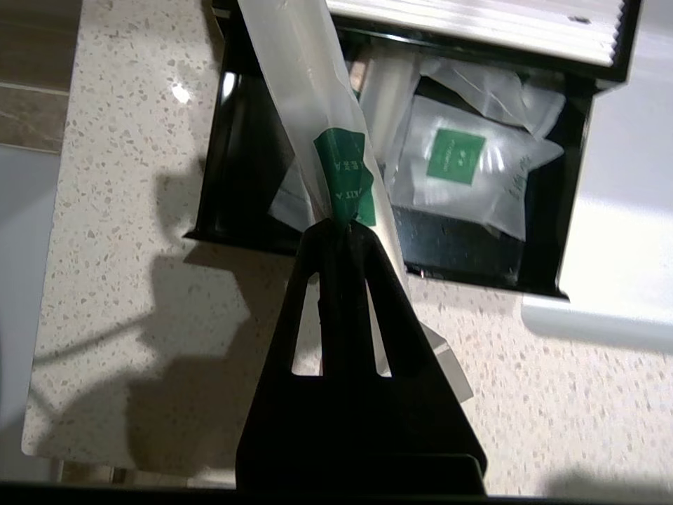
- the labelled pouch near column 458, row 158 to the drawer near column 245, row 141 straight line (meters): 0.131
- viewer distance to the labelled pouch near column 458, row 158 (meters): 0.279
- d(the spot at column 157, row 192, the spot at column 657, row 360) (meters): 0.355
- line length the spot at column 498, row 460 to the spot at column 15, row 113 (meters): 0.611
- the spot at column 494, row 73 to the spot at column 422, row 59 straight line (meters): 0.040
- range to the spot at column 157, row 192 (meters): 0.289
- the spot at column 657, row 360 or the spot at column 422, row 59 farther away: spot at column 657, row 360
